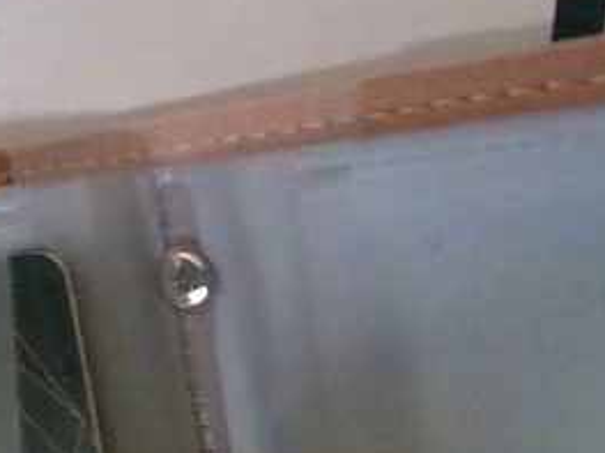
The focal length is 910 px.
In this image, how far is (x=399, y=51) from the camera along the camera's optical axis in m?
0.08

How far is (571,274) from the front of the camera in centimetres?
7.0

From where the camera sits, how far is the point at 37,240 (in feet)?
0.30

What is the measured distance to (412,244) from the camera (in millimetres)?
76

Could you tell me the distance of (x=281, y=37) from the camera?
8.5cm

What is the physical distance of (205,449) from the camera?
0.09m

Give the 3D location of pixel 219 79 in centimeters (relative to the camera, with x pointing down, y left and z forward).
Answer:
(-1.4, 0.8, 8.9)

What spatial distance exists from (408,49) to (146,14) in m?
0.03

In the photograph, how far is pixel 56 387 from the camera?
9.0 cm

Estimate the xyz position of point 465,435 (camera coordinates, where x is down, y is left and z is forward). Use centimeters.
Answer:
(1.7, -1.3, 7.5)

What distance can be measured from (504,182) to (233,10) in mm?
31

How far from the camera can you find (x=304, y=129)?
3.24 inches

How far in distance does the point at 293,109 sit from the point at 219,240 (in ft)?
0.04

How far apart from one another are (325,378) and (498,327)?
1.7cm

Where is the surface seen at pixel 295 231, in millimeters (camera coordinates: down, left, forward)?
(0, 1, 81)

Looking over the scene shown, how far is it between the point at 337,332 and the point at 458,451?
0.01 m

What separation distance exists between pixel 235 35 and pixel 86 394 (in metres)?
0.04

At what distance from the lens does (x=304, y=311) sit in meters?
0.08
